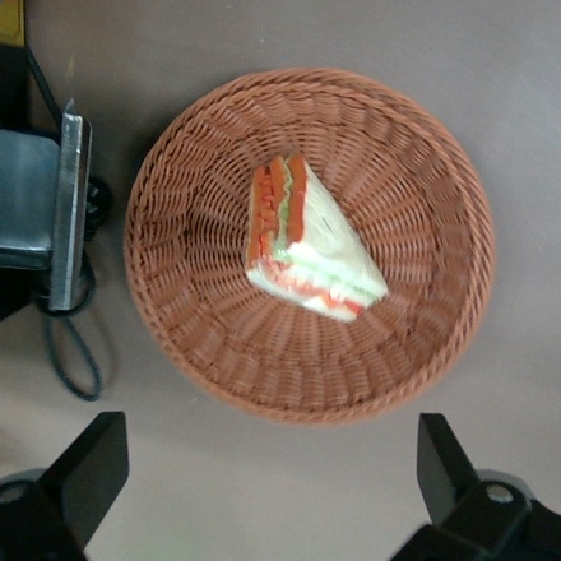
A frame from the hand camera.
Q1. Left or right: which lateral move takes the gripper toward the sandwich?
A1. right

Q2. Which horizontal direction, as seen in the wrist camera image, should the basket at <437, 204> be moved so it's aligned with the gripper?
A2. left

